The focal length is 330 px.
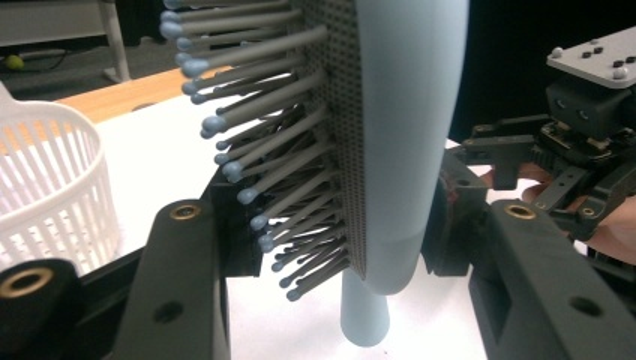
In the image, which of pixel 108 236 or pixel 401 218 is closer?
pixel 401 218

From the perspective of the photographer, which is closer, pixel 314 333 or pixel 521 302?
pixel 521 302

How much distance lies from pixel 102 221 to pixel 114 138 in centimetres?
16.4

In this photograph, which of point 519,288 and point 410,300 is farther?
point 410,300

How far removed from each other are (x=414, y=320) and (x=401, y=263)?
19.5cm

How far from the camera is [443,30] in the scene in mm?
53

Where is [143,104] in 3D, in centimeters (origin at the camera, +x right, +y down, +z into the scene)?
(-22.7, -9.9, 42.1)

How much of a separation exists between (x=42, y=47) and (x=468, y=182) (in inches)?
83.53

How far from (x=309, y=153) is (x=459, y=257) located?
51 mm

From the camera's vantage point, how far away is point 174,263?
0.208 ft

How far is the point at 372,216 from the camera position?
0.079 metres

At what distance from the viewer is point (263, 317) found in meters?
0.232

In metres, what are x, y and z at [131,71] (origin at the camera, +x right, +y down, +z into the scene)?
(-0.976, -0.569, 1.687)

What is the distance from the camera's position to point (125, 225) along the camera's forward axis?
263 mm

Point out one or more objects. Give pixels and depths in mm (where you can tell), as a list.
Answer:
- basket (47,186)
- brush (405,135): 64 mm

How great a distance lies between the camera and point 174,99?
41.0 centimetres

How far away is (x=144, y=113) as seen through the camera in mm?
379

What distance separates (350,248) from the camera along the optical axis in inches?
3.66
